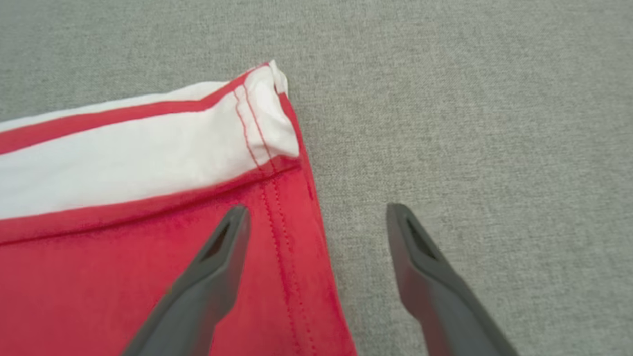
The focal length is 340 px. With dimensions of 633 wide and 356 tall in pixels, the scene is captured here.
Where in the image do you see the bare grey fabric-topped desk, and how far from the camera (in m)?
[519, 113], 0.160 m

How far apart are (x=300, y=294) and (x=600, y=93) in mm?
173

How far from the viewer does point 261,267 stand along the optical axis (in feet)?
0.397

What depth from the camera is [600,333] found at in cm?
11.9

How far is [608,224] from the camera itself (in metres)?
0.137

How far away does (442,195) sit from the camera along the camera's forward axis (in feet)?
0.460

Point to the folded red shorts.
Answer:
(69,271)

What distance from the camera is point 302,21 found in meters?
0.186

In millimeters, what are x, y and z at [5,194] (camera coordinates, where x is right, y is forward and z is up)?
(-127, 131, -7)

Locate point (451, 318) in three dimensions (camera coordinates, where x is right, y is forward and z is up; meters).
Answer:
(0.029, 0.072, -0.030)

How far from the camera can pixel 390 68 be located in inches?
6.74

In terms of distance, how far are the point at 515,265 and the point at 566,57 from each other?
120 millimetres

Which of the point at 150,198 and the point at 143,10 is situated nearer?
the point at 150,198

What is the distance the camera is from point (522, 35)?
18.5 cm

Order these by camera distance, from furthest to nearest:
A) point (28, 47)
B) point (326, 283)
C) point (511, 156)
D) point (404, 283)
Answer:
1. point (28, 47)
2. point (511, 156)
3. point (326, 283)
4. point (404, 283)

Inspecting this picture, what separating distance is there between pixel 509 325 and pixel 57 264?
166 millimetres

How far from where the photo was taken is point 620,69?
17.7 cm

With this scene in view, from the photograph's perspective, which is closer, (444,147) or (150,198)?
(150,198)

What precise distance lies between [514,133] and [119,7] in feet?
0.729
